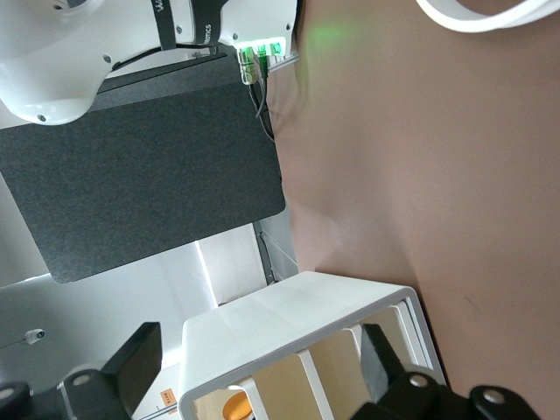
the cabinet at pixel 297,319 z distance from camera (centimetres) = 42
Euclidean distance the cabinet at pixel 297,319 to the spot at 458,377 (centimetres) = 20
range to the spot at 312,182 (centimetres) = 61
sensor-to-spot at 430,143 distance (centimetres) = 32
